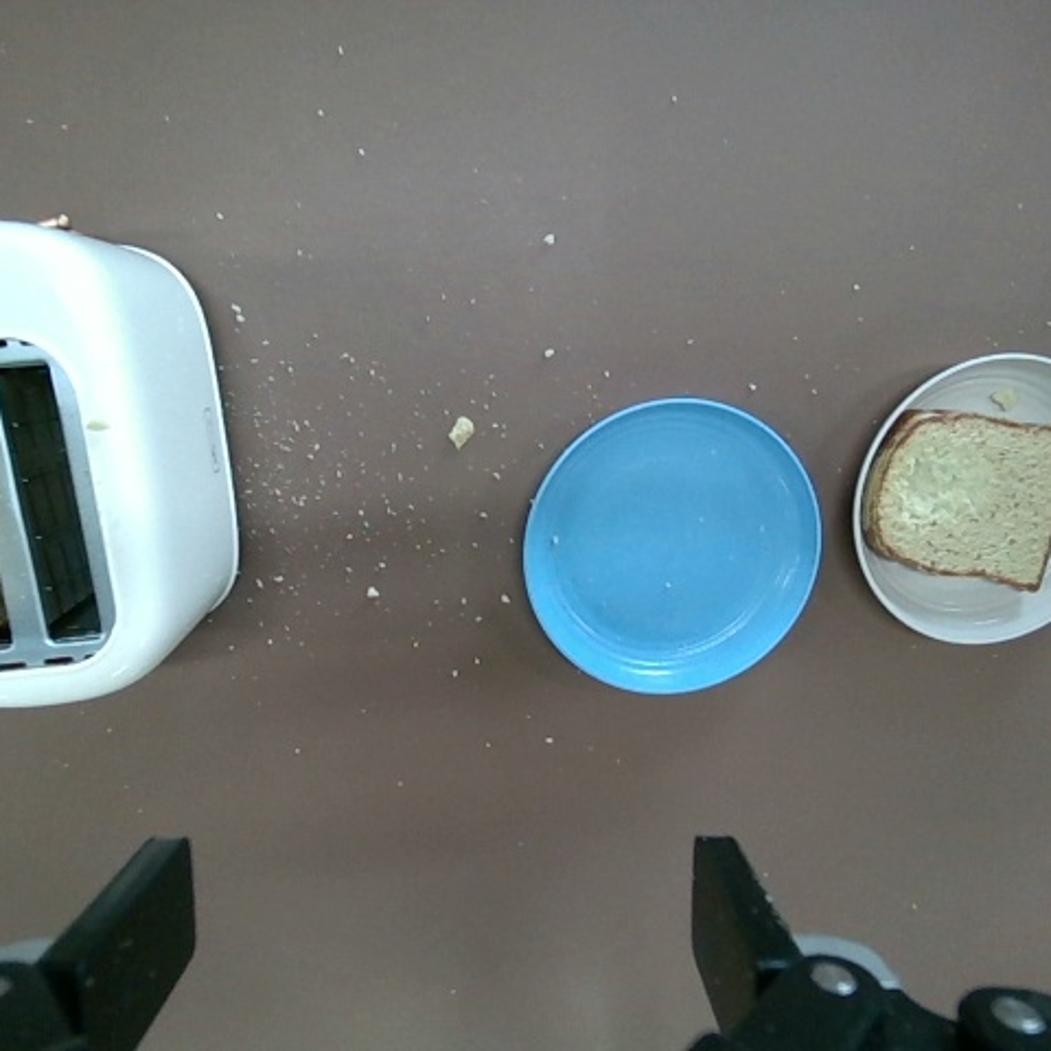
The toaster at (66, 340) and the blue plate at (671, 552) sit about 38 centimeters from each other.
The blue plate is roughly 20 centimeters across.
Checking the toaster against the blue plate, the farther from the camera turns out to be the blue plate.
